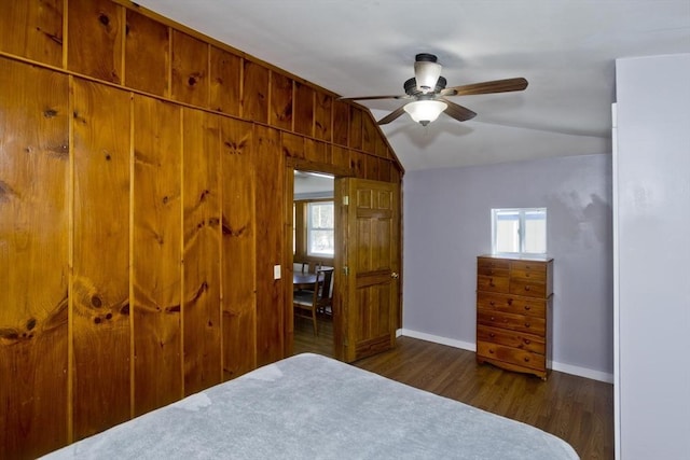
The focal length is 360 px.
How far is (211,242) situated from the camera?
101 inches

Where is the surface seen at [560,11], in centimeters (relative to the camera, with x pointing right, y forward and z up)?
(94, 156, 96)

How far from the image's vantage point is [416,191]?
491 cm

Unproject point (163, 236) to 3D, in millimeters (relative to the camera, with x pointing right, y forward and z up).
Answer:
(-1169, 2307, -42)

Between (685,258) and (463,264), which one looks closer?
(685,258)

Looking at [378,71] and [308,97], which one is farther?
[308,97]

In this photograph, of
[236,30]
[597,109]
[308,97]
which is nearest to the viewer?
[236,30]

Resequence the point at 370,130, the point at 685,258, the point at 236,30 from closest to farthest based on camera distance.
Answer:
the point at 685,258 → the point at 236,30 → the point at 370,130

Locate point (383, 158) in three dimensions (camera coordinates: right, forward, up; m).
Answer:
(0.48, 4.45, 0.88)

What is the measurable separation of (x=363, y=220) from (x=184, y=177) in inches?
80.6

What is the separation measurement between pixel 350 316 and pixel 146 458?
2.74 meters

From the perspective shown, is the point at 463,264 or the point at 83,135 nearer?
the point at 83,135

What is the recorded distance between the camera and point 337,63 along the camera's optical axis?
103 inches

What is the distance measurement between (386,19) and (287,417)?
196cm

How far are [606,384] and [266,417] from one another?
3.70 meters

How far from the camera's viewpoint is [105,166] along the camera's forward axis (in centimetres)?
205

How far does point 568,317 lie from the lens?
3865 millimetres

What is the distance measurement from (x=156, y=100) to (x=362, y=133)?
2244 mm

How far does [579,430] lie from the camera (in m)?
2.77

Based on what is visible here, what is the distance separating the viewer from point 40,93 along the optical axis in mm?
1833

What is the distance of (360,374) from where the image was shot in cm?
191

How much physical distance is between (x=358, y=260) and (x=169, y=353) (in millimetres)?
2099

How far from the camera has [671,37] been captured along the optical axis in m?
1.70
